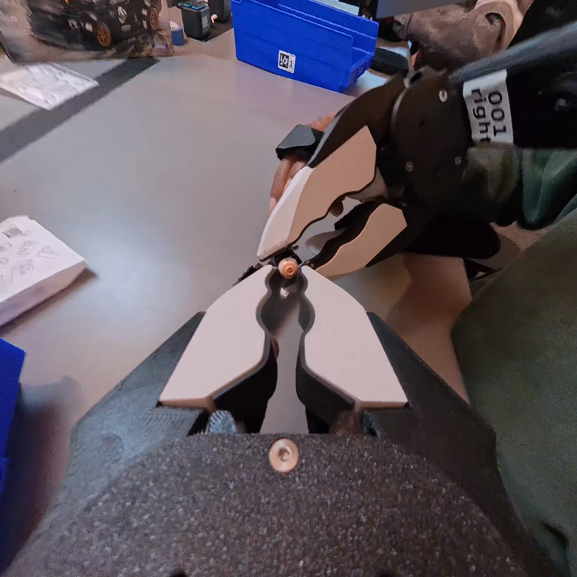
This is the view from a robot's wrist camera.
how far away is the blue bin at (x=299, y=53) from the camera in this shot
51.4 cm
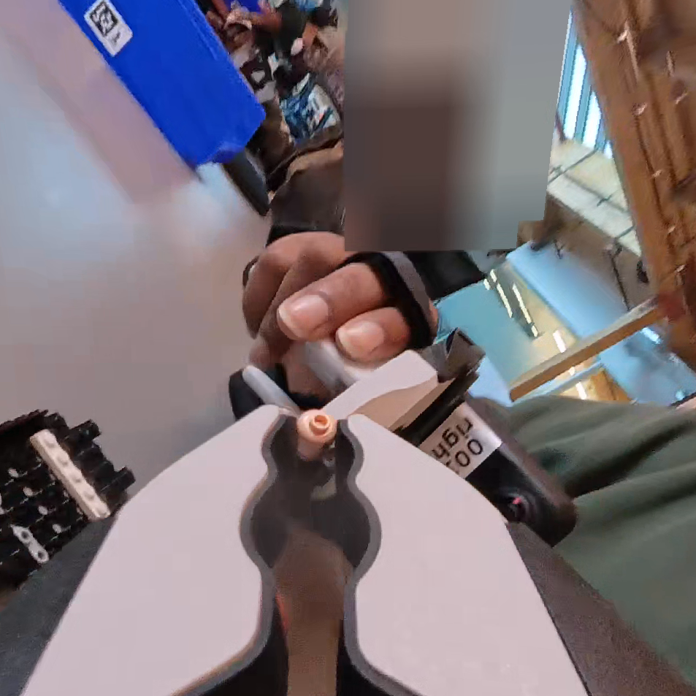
how far away is the small round peach peg at (x=315, y=430) from the camera in this shot
13.8 cm
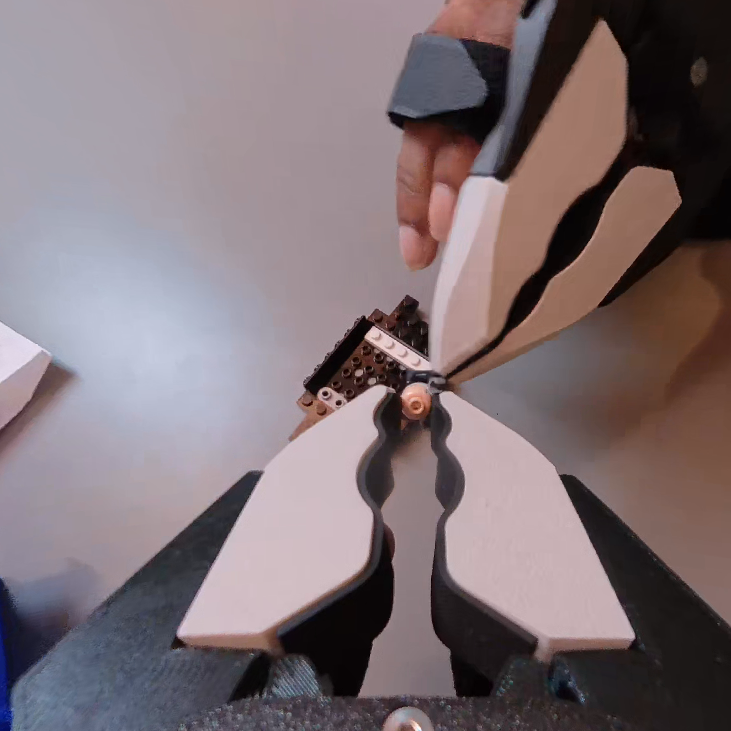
how far away is the grey table at (x=144, y=159) from the camera in this shot
30.2 cm
